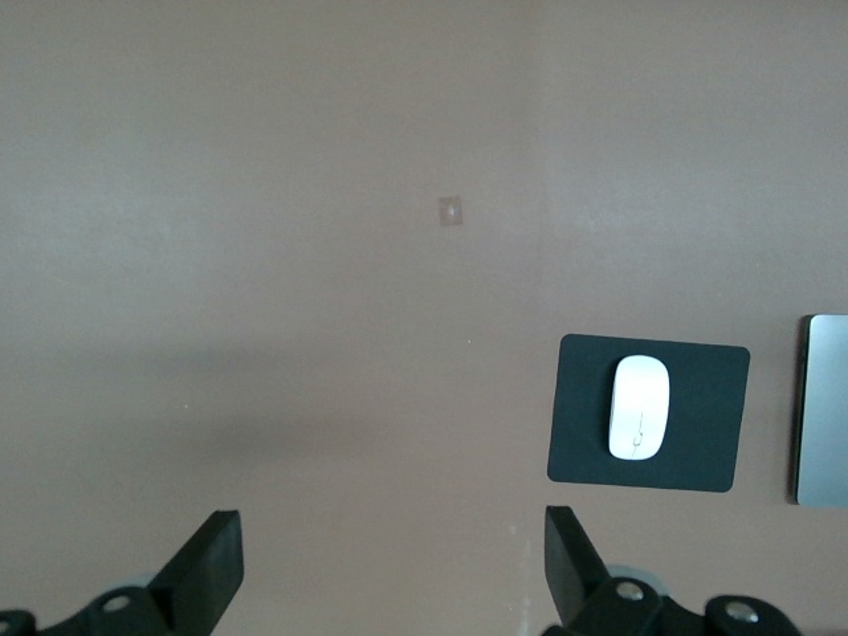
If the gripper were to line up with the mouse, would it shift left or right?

I'm going with right.

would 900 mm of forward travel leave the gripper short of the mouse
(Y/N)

N

